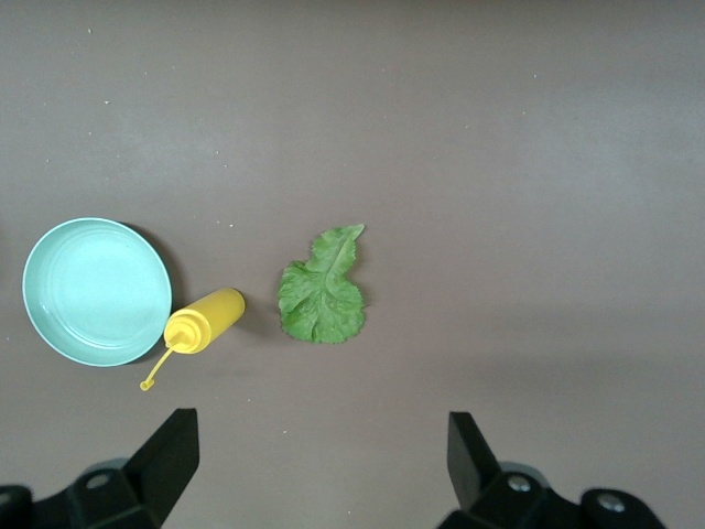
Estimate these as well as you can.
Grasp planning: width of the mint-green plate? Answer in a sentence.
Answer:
It measures about 7.8 inches.
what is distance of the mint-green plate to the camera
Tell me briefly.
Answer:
Estimated at 22.5 inches.
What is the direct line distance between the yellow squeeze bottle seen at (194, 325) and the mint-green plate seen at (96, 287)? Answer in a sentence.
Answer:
It's about 9.5 inches.
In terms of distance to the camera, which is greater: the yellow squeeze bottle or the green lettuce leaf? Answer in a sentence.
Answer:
I think the green lettuce leaf.
